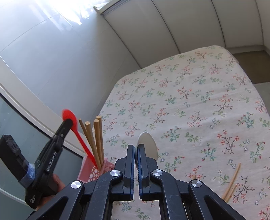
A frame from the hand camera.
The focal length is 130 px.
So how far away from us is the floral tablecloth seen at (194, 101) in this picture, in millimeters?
Roughly 333 mm.
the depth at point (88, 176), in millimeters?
It's 270 mm away.
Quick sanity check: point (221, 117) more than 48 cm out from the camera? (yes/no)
no
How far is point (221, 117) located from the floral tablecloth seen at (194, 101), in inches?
Looks like 4.0 in.
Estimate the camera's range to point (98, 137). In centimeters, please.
It's roughly 19.6 cm from the lens.
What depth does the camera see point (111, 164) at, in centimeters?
26.0 cm or so.
